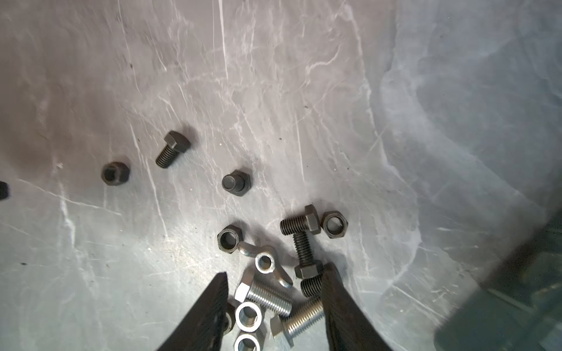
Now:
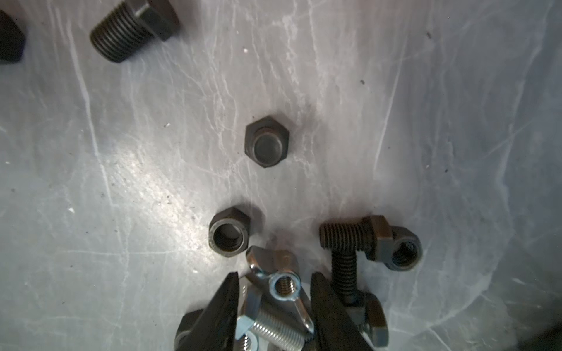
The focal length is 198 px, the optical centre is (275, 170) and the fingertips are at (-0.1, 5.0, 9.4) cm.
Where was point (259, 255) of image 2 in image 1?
[246, 246]
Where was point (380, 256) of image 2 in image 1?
[312, 228]
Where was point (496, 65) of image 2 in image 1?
[349, 107]
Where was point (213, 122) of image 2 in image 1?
[212, 181]
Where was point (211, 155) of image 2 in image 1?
[213, 199]
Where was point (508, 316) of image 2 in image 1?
[454, 261]
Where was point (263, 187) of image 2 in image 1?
[244, 208]
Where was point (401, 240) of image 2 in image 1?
[328, 217]
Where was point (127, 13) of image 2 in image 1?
[169, 147]
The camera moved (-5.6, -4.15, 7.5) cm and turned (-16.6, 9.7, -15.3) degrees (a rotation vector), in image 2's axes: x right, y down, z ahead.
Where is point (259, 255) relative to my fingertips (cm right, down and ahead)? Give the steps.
Match in image 1: (246, 246)
Lens distortion: small
Without the rotation = (246, 246) rotated by (16.6, -9.7, 15.3) degrees = (202, 173)
Disparity in y = 173 − 255 = -82 px
Pixels from centre = 173 − 170 = 3 px
Depth = (focal length × move down − pixels from centre × move ahead) / disparity = (198 × (-4.15) − 3 × 7.5) / (-82) = (-821.7 − 22.5) / (-82) = -844.2 / (-82) = 10.3 cm
Right of the camera ≈ -0.8 cm
Down from the camera ≈ 4.1 cm
Offset = (right, down, depth) − fingertips = (-0.8, 4.1, 10.3) − (-0.1, 5.0, 9.4) = (-0.7, -0.9, 0.9) cm
Would closing now pinch that exact spot? maybe
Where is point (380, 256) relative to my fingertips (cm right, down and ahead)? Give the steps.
Match in image 1: (312, 228)
Lens distortion: small
Without the rotation = (312, 228) rotated by (16.6, -9.7, 15.3) degrees = (269, 172)
Disparity in x = 269 − 380 = -111 px
Pixels from centre = 269 − 275 = -6 px
Depth = (focal length × move right − pixels from centre × move ahead) / disparity = (198 × (-5.6) − (-6) × 7.5) / (-111) = (-1108.8 − (-45)) / (-111) = -1063.8 / (-111) = 9.6 cm
Right of the camera ≈ 5.1 cm
Down from the camera ≈ 3.9 cm
Offset = (right, down, depth) − fingertips = (5.1, 3.9, 9.6) − (-0.1, 5.0, 9.4) = (5.2, -1.1, 0.2) cm
Would closing now pinch that exact spot? no
